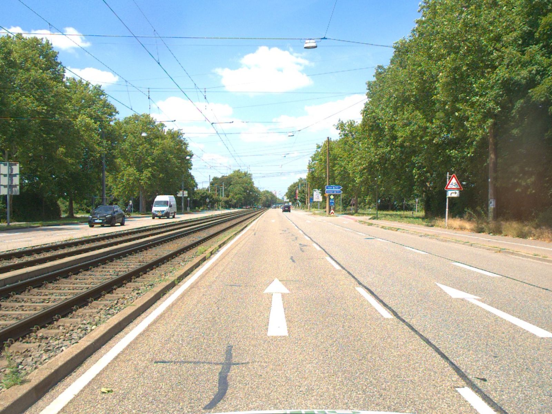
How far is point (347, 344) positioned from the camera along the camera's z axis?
6.26 metres

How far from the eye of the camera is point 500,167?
30417 mm

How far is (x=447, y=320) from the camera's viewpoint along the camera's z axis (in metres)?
7.68

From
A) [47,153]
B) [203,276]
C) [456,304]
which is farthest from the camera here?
[47,153]

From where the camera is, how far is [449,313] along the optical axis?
8178mm

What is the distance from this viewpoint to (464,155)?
3523 centimetres

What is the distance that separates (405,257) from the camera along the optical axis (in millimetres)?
17102

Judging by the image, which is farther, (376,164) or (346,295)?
(376,164)

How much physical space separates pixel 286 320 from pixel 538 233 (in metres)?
20.7

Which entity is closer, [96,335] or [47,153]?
[96,335]

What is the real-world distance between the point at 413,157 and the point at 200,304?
139 ft

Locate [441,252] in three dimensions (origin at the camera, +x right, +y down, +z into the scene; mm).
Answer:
(5698, 1505, 19079)

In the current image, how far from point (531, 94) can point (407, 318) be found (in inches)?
615

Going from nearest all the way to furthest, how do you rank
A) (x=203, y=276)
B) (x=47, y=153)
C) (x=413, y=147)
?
1. (x=203, y=276)
2. (x=413, y=147)
3. (x=47, y=153)

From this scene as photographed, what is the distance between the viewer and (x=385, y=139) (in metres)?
52.2

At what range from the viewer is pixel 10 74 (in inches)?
1787

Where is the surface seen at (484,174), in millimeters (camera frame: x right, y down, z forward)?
(13496, -2012, 35794)

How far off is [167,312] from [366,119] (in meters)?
46.7

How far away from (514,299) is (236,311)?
484 cm

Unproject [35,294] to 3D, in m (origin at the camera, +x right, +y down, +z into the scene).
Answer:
(-4.21, 1.46, 9.85)

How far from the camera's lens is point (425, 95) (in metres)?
38.8

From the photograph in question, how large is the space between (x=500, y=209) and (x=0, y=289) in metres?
32.4

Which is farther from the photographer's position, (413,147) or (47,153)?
(47,153)
